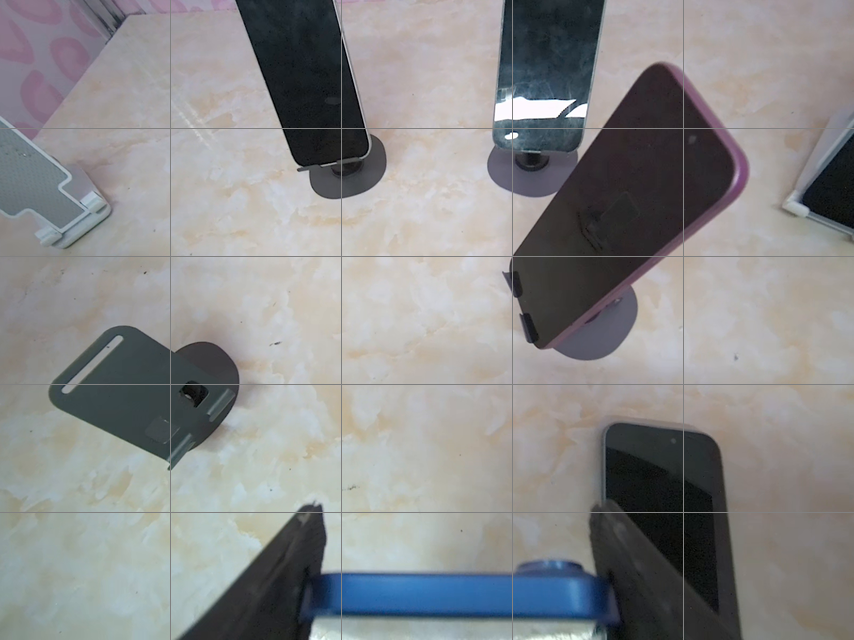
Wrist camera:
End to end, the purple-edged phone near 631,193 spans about 14 centimeters.
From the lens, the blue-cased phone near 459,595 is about 7 centimeters away.
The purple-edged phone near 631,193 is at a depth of 17 centimeters.
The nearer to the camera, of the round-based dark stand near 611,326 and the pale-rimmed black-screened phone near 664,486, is the pale-rimmed black-screened phone.
